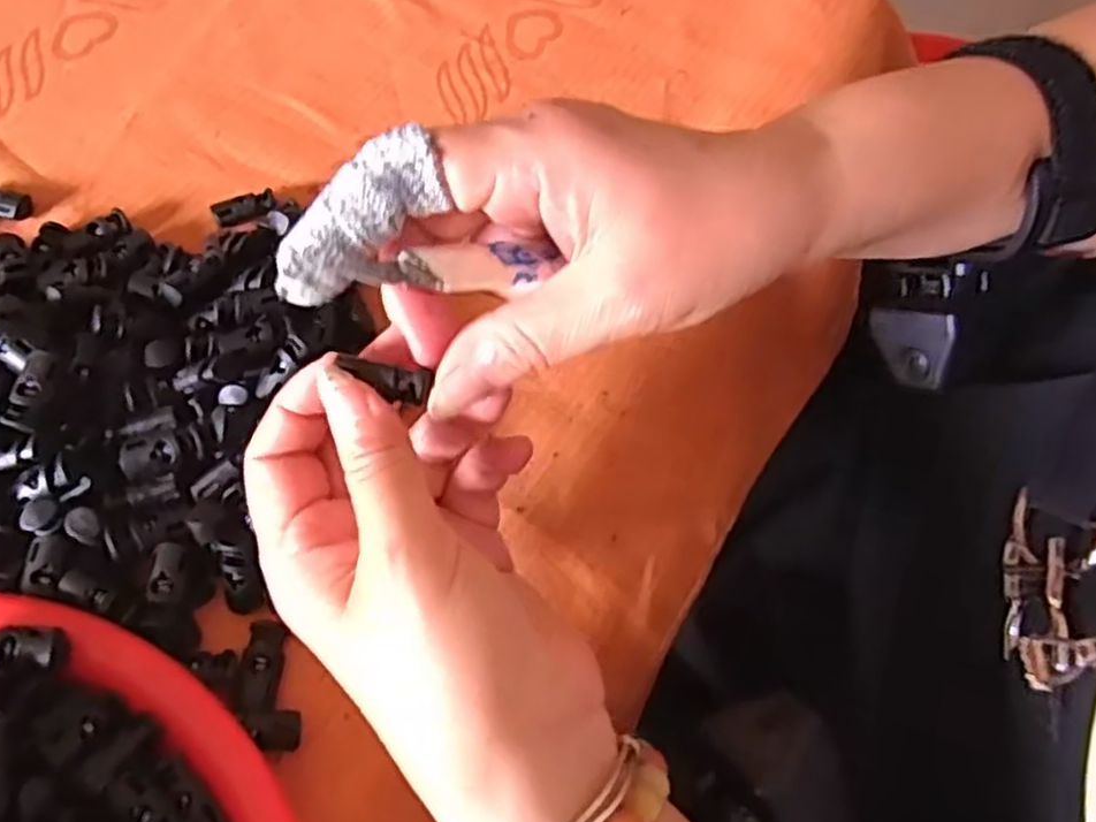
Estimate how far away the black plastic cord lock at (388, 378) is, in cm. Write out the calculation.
Edges: (333, 364), (431, 385)
Physical span ≈ 2.8 cm
Span in the image = sqrt((431 - 333)^2 + (385 - 364)^2) = 100 px
Focal length ≈ 820 px
Depth = focal length * physical span / span in the image = 820 * 2.8 / 100 = 23.0 cm
